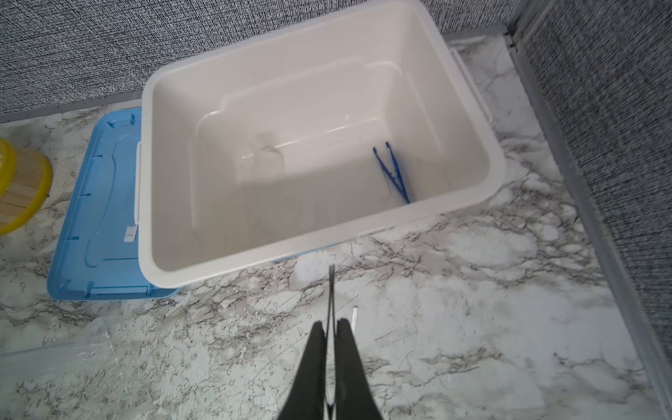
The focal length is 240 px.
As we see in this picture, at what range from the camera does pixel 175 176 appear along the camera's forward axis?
25.6 centimetres

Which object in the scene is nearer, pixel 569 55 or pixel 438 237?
pixel 438 237

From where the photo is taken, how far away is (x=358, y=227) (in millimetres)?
192

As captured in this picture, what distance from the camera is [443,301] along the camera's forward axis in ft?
1.056

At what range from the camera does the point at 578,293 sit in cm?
30.7

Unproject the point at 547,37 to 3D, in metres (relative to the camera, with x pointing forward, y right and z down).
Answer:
(0.426, 0.403, -0.278)

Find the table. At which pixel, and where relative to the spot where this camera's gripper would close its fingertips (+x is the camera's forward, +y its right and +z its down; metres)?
(473, 291), offset (0.227, 0.203, 0.064)

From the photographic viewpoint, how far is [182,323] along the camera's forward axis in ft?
1.159

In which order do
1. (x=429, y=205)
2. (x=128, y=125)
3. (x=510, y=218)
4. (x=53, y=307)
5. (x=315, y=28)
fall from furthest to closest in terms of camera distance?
(x=128, y=125)
(x=53, y=307)
(x=510, y=218)
(x=315, y=28)
(x=429, y=205)

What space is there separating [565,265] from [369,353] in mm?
288

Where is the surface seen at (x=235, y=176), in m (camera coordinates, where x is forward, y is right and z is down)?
(0.411, -0.158, -0.041)

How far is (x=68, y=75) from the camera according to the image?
1.618 feet

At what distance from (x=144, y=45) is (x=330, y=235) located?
0.540m

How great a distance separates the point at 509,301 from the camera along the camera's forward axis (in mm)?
313

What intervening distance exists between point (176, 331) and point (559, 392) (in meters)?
0.507

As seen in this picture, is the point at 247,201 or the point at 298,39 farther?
the point at 247,201

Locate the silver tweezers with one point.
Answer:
(331,291)

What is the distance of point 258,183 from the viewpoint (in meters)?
0.407

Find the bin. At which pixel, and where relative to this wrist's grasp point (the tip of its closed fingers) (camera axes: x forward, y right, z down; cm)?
[145,182], offset (13.0, -17.0, -6.7)

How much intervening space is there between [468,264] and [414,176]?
0.455 feet
